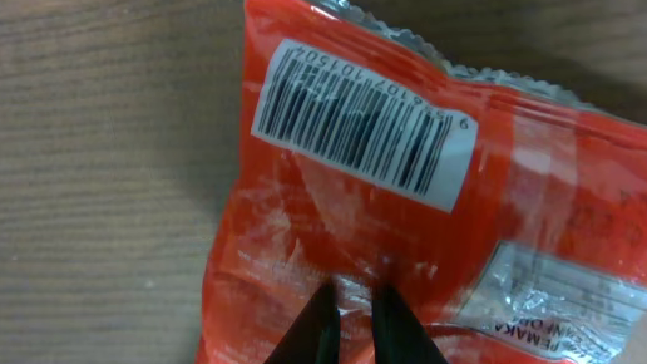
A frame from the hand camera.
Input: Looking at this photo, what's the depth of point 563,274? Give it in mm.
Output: 82 mm
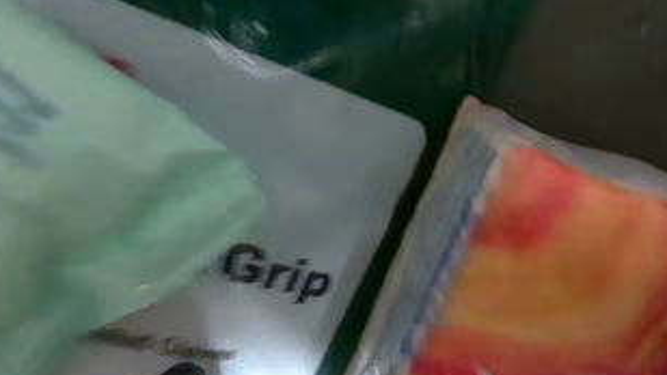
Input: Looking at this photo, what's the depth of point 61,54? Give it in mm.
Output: 73 mm
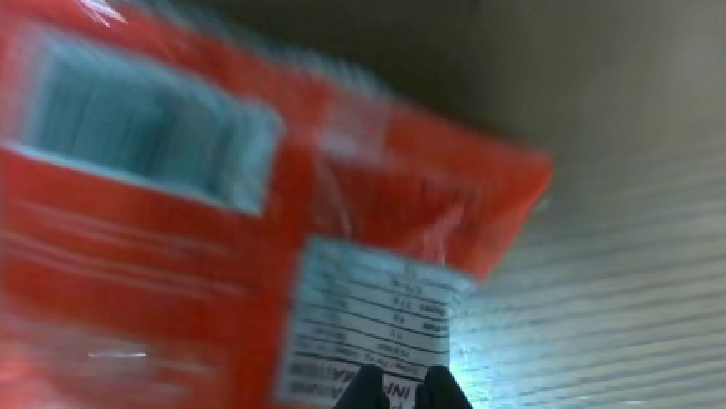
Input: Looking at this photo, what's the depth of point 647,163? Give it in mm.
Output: 124 mm
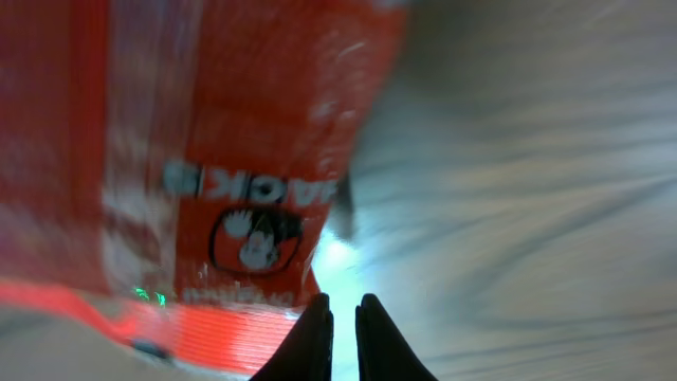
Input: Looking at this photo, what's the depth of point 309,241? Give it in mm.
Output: 102 mm
